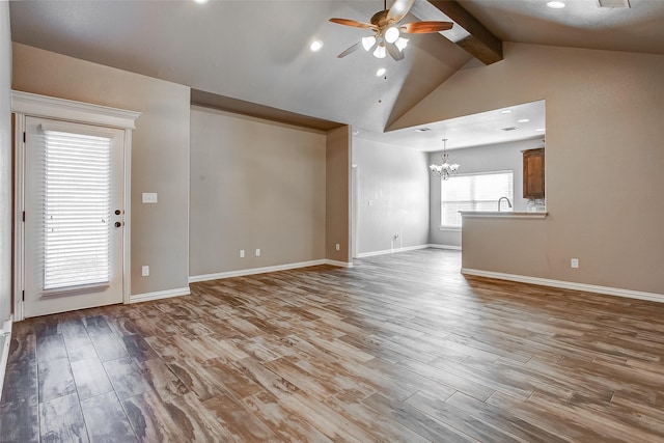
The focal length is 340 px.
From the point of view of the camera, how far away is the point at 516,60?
524 cm

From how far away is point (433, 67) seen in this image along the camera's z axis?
18.8 ft

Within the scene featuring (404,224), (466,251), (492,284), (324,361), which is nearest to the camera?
(324,361)

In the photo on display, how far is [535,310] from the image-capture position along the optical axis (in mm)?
3814

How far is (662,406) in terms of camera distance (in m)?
1.98

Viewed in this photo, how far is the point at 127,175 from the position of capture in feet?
13.1

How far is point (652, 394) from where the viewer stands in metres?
2.10

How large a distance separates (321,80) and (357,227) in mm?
3749

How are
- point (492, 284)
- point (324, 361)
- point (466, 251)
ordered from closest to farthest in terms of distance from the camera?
1. point (324, 361)
2. point (492, 284)
3. point (466, 251)

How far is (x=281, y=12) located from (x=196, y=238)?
342 cm

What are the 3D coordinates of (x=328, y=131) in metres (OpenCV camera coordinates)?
(-0.08, -1.88, 7.00)

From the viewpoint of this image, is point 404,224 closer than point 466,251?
No

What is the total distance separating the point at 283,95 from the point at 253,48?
1033mm

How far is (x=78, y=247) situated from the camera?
3.70 meters

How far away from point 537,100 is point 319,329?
4739 millimetres

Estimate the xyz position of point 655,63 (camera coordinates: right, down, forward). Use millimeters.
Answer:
(4046, -1974, 4199)

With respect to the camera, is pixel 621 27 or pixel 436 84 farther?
pixel 436 84

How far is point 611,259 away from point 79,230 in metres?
6.66

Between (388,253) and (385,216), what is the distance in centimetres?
97

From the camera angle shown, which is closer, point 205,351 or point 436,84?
point 205,351

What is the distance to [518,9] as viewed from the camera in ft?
13.2

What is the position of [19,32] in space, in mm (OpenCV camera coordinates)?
(-3069, -1853, 3291)

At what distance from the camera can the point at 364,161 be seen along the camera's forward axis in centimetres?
817
